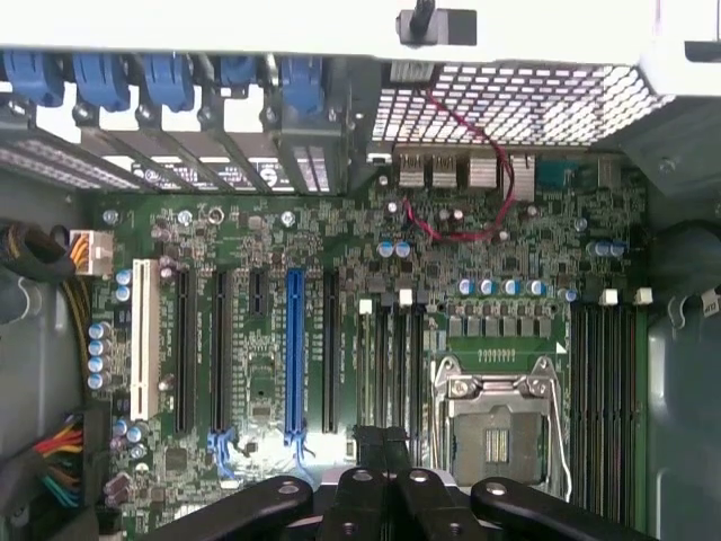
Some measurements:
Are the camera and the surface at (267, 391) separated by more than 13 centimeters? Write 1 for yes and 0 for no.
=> 1
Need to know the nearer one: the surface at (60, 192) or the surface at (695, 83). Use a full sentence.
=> Between the surface at (60, 192) and the surface at (695, 83), the lens is nearest to the surface at (695, 83).
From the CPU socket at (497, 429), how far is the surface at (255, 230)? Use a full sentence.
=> The 3D distance between the CPU socket at (497, 429) and the surface at (255, 230) comes to 18.1 centimeters.
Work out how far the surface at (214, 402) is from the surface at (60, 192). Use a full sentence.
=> A straight line from the surface at (214, 402) to the surface at (60, 192) would be 14.0 centimeters long.
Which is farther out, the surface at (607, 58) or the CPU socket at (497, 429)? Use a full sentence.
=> Of the surface at (607, 58) and the CPU socket at (497, 429), the more distant from the viewpoint is the CPU socket at (497, 429).
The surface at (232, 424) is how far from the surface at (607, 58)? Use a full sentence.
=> The Euclidean distance from the surface at (607, 58) to the surface at (232, 424) measures 24.1 centimeters.
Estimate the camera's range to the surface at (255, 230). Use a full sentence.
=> Looking through the camera, the surface at (255, 230) is about 25.5 centimeters away.
